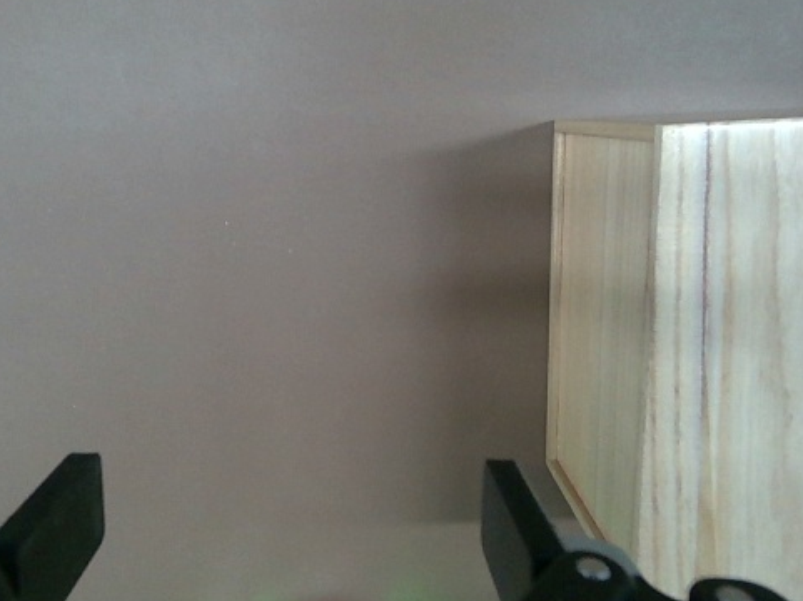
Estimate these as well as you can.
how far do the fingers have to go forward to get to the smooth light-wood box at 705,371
248 mm
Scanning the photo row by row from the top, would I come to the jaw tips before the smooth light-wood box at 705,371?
no
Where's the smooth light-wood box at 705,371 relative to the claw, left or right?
right
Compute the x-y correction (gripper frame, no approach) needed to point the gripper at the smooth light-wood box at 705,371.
249 mm right / 36 mm down
